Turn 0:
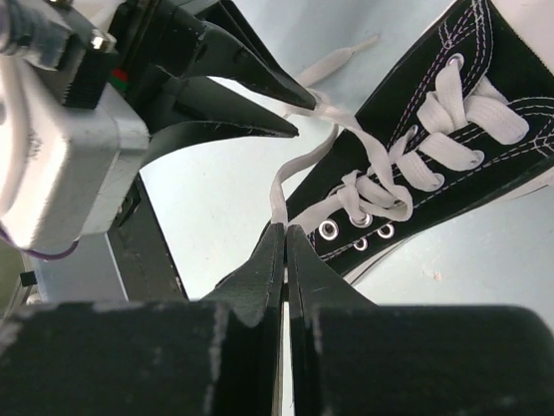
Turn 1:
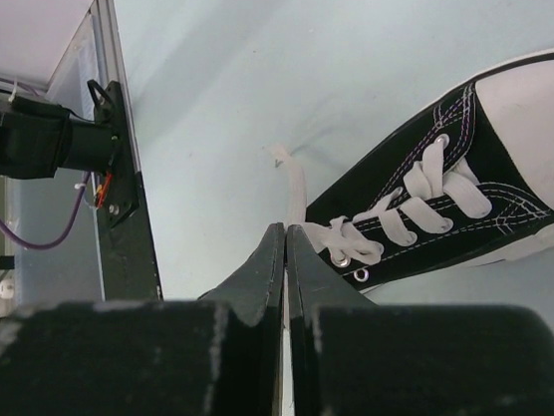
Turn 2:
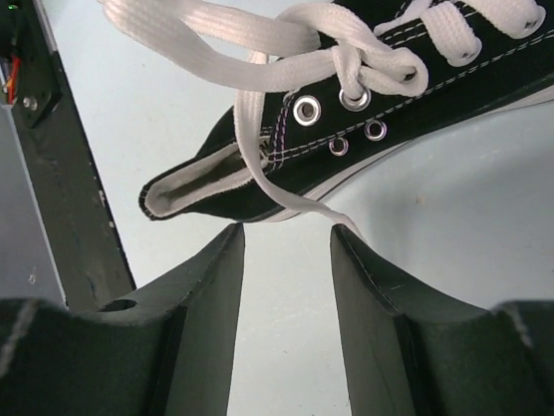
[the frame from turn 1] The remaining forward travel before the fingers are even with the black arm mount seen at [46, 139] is 223 millimeters.
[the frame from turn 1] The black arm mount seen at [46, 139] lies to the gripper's left.
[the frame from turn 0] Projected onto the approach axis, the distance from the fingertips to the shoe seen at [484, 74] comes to 45 millimeters.
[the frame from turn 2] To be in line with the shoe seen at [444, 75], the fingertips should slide 49 millimeters to the right.
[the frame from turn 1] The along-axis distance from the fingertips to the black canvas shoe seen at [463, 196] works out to 18 millimeters.
